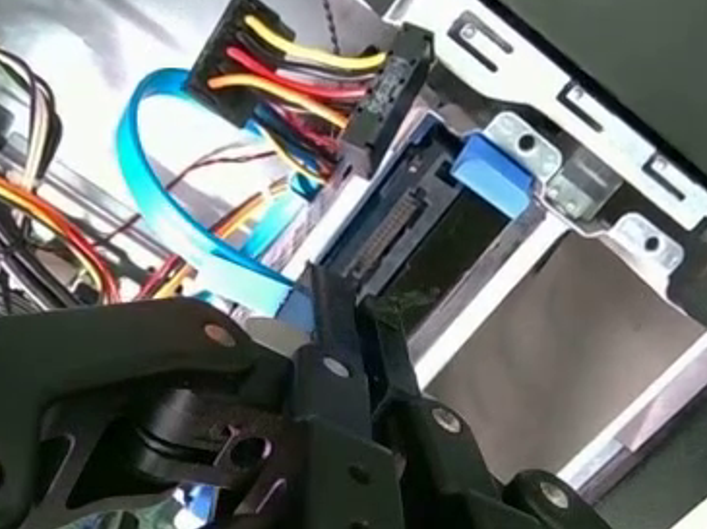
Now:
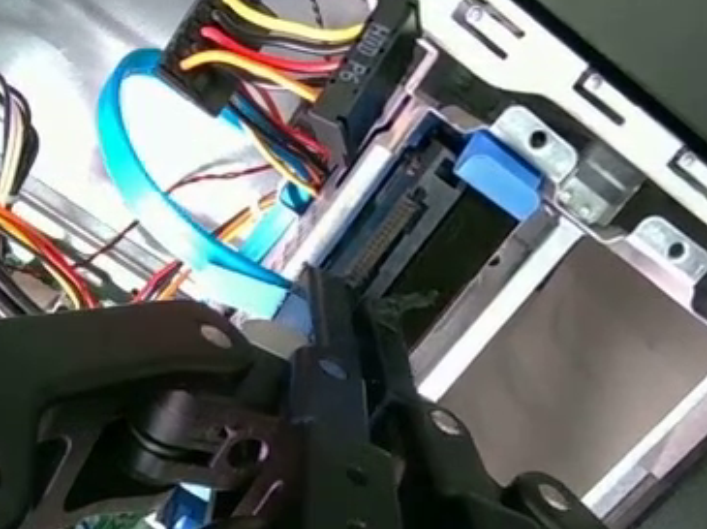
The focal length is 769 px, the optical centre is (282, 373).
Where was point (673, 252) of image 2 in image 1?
[649, 246]
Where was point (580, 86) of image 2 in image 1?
[563, 97]
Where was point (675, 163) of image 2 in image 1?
[648, 167]
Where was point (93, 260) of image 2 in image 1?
[112, 239]
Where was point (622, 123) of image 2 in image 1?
[601, 130]
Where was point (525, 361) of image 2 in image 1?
[522, 340]
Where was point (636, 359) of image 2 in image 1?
[621, 341]
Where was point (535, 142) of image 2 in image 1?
[524, 145]
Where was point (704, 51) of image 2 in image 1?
[674, 67]
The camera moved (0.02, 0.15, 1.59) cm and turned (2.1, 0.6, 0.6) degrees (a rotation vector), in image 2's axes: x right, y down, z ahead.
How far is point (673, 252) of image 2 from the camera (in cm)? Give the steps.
Match in image 1: (649, 246)
Lens distortion: small
With the camera's turn undone = (649, 246) rotated by (-2.1, -0.6, -0.6) degrees = (636, 272)
Shift in x = 636 - 673 = -37 px
Pixels from centre = 636 - 282 = 354 px
Depth = (focal length * move right - pixels from centre * move ahead) / shift = (769 * 0.02 - 354 * 1.59) / (-37) = (15.38 - 562.86) / (-37) = -547.48 / (-37) = 14.8 cm
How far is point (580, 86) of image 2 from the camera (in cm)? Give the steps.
Match in image 1: (563, 97)
Lens distortion: small
With the camera's turn undone = (563, 97) rotated by (-2.1, -0.6, -0.6) degrees = (548, 127)
Shift in y = 127 - 86 = 41 px
Pixels from centre = 127 - 373 = -246 px
Depth = (focal length * move down - pixels from centre * move ahead) / shift = (769 * 0.15 - (-246) * 1.59) / 41 = (115.35 - (-391.14)) / 41 = 506.49 / 41 = 12.4 cm
